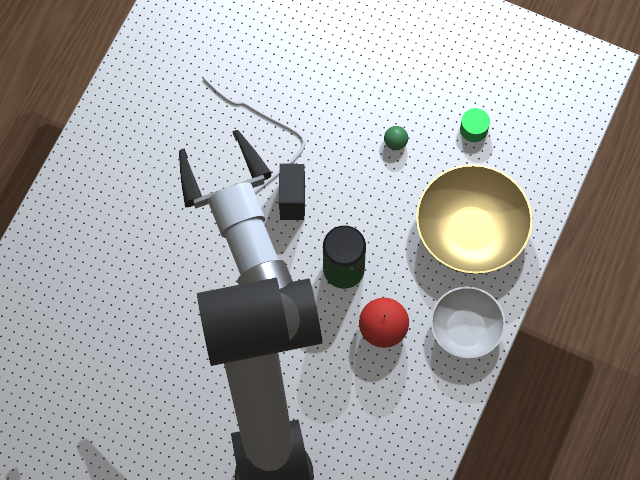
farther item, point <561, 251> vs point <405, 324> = Point <561, 251>.
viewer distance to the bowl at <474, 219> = 2.47 metres.
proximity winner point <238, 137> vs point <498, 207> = Point <238, 137>.
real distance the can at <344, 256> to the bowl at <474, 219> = 0.26 metres.
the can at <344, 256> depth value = 2.32 metres.
